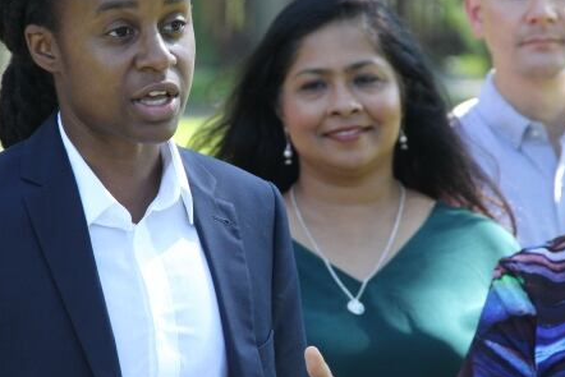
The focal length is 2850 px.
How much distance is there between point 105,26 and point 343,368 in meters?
2.98

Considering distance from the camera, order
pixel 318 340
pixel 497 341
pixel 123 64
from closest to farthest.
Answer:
pixel 123 64, pixel 497 341, pixel 318 340

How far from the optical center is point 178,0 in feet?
16.3

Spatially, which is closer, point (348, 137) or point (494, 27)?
point (348, 137)

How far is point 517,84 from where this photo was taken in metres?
9.86

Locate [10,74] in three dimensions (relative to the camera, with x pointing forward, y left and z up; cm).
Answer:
(555, 53, 22)

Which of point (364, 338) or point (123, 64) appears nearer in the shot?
point (123, 64)

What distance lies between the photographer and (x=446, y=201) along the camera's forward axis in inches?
349

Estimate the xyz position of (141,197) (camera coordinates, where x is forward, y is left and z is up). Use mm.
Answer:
(5198, 258, -16)

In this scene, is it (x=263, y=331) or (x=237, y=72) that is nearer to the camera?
(x=263, y=331)

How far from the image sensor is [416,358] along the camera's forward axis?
306 inches

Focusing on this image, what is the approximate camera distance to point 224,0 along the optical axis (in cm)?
5570

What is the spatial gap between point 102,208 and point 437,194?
3.94 metres

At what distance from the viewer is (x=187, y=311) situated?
5039 millimetres

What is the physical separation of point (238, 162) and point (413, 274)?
0.89 m

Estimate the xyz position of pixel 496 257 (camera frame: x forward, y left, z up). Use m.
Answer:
(8.36, -0.63, -0.20)

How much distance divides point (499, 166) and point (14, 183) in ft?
15.7

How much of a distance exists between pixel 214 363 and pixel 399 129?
3680mm

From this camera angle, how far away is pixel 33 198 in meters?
4.93

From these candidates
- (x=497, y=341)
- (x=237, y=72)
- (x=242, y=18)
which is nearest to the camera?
(x=497, y=341)

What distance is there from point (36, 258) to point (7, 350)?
0.19 metres

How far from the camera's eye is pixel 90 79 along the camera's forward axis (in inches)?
195

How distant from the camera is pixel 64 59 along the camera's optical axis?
16.5ft
